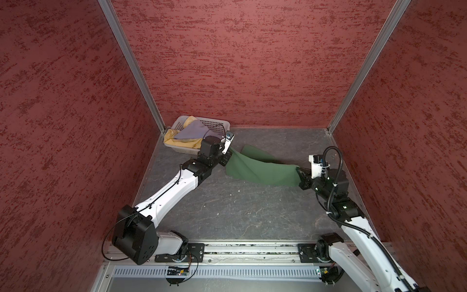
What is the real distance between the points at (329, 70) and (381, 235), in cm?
86.6
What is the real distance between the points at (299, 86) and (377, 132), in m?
0.462
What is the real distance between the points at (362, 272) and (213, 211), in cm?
60.8
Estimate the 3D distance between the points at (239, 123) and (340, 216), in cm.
86.3
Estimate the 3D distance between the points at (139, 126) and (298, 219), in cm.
98.3
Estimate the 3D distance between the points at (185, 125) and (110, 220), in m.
0.636
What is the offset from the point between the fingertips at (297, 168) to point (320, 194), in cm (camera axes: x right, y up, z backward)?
4.2, -7.8, 13.7
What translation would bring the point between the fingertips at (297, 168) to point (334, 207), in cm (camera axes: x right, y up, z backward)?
5.0, -9.9, 21.3
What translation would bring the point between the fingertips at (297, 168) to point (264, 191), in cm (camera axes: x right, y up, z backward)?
-12.4, -14.3, -16.0
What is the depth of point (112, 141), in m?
0.785
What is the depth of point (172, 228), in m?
0.820
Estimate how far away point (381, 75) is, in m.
0.857
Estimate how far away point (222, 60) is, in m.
0.906
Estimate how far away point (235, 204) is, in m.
0.894
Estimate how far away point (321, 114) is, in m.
1.207
